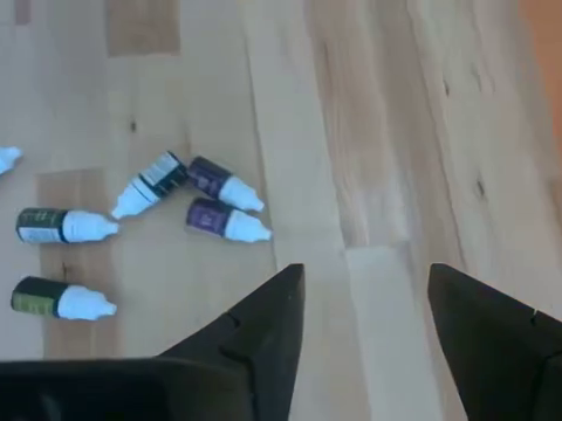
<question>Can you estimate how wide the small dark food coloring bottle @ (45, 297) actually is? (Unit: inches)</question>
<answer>I'd estimate 0.7 in.</answer>
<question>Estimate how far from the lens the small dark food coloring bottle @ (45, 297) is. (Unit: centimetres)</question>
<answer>Maybe 19.7 cm.</answer>
